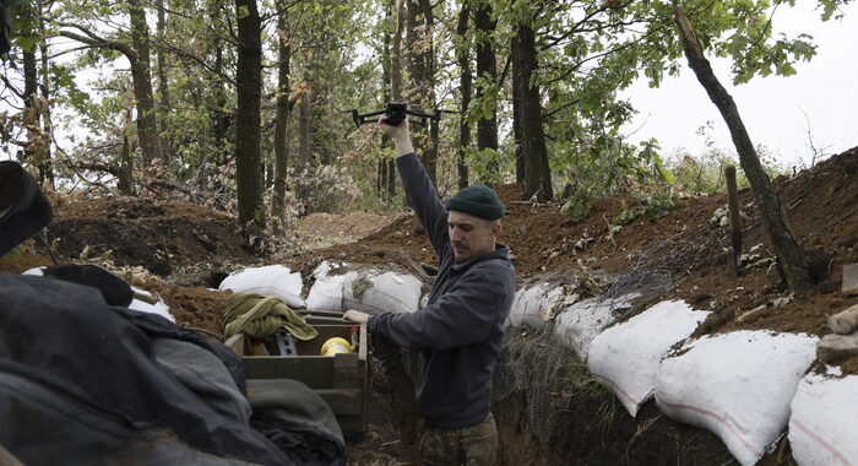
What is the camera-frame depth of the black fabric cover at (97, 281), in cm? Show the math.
Edges: (48, 267), (131, 303)
Real size parallel to the image plane ≈ 30.9 cm
Size in the image = √((131 − 48)² + (303 − 267)²) = 90 px
Focal length ≈ 760 px
Depth = focal length × real size / size in the image = 760 × 30.9 / 90 = 260.9 cm
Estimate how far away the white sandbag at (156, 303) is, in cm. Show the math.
Edges: (129, 306), (176, 321)
Real size parallel to the image plane ≈ 25.6 cm
Size in the image = √((176 − 129)² + (321 − 306)²) = 49 px
Depth = focal length × real size / size in the image = 760 × 25.6 / 49 = 397.1 cm
